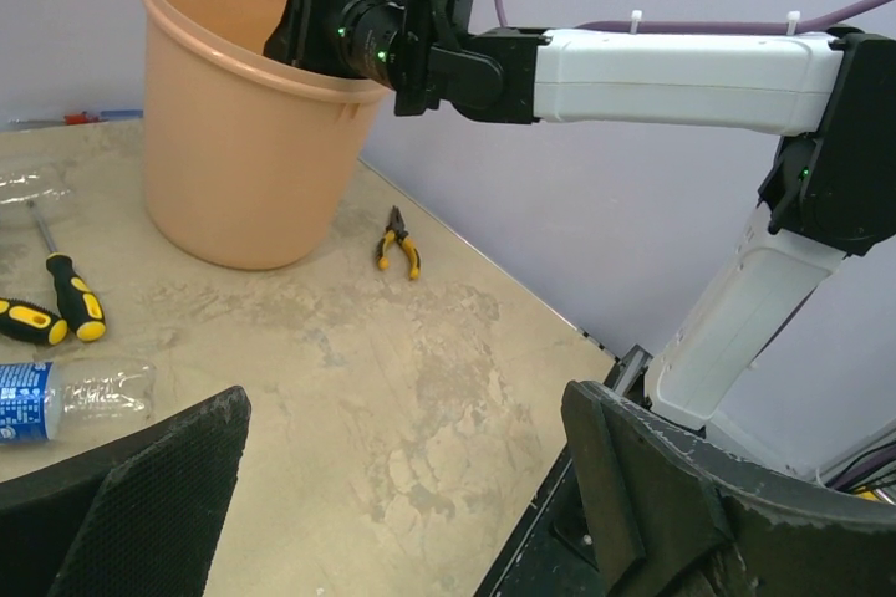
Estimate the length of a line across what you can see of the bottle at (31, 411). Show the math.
Actual size ≈ 5.3 cm
Edges: (28, 363), (33, 440)
Size in pixels = sqrt((33 - 28)^2 + (440 - 363)^2) = 77 px
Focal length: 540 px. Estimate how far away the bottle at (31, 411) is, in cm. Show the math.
Distance from the camera = focal length * actual size / size in pixels = 540 * 5.3 / 77 = 37.2 cm
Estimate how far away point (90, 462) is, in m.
0.089
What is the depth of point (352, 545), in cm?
43.4
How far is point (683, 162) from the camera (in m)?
0.684
